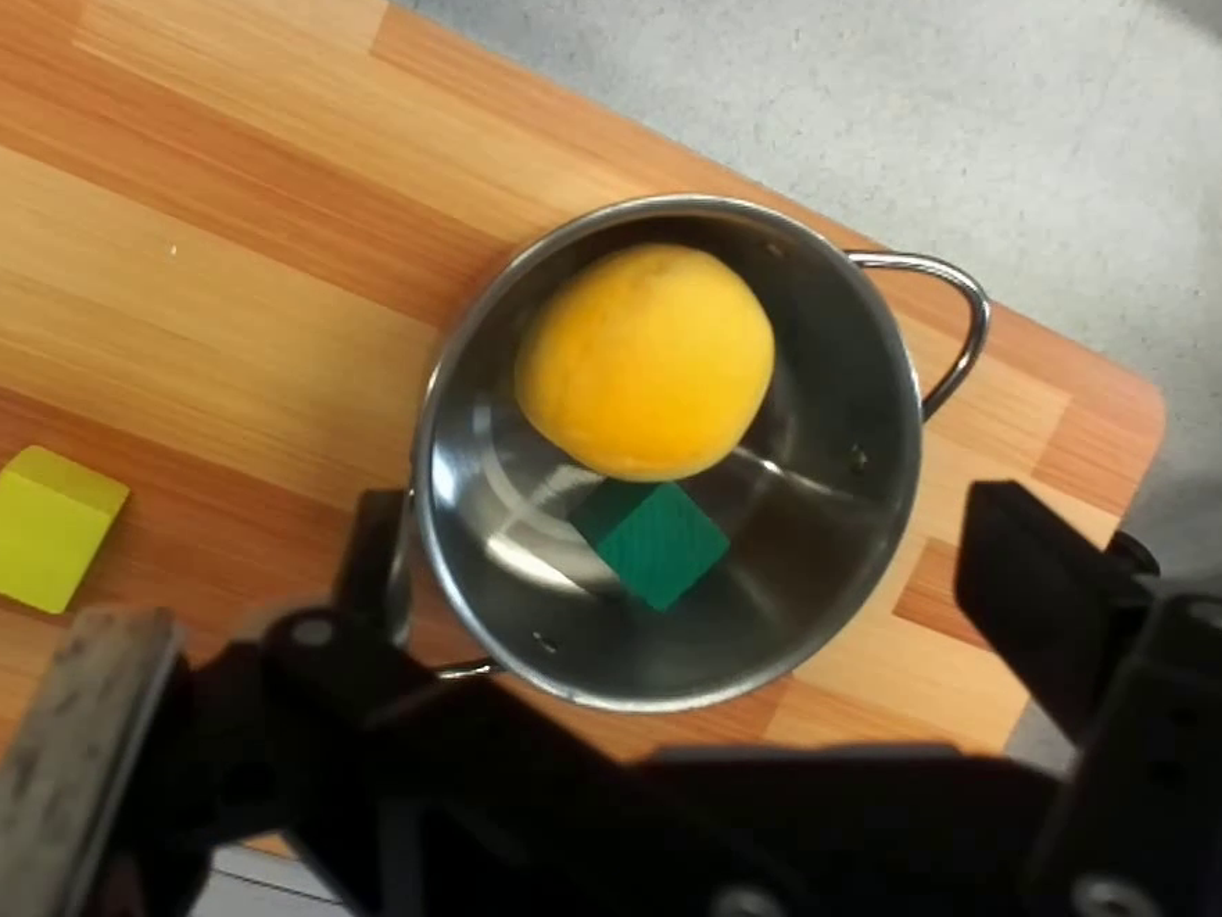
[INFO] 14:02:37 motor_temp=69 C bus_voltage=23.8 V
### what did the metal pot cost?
can't tell from a photo

### width check, the green block located at (665, 548) vs 84 millimeters: is it wider
No

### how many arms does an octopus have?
eight

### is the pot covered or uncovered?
uncovered, no lid on it

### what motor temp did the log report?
69 C

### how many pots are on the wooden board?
There is one pot on the board.

